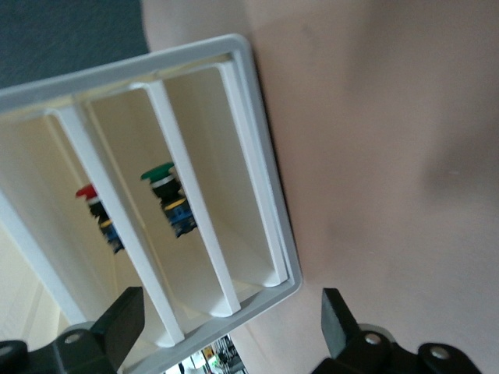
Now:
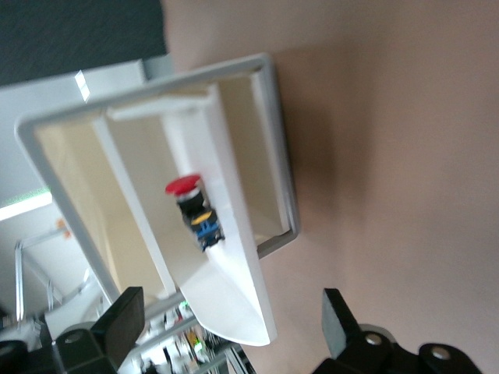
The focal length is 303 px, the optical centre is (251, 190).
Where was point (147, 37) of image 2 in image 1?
[127, 33]
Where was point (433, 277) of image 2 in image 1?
out of view
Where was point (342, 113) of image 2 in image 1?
[354, 117]
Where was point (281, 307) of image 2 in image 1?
[286, 355]
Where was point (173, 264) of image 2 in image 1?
hidden
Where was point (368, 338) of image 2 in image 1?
on the gripper
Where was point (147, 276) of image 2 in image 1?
hidden
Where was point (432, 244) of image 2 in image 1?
out of view
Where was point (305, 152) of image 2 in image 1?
[301, 175]
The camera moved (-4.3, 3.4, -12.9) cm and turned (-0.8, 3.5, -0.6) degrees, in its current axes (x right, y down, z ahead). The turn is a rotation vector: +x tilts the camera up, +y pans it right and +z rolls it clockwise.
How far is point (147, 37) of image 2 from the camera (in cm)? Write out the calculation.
In image 1: (127, 33)
Lens distortion: small
Without the rotation = (127, 33) rotated by (0.8, -3.5, 0.6) degrees = (106, 22)
Disparity in x = 106 - 147 = -41 px
Pixels from centre = 106 - 251 = -145 px
Depth = (focal length * move right - pixels from centre * move ahead) / disparity = (303 * (-4.3) - (-145) * (-12.9)) / (-41) = (-1302.9 - 1870.5) / (-41) = -3173.4 / (-41) = 77.4 cm
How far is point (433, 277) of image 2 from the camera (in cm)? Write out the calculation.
In image 1: out of view, so can't triangulate
Depth by eye: about 29.5 cm
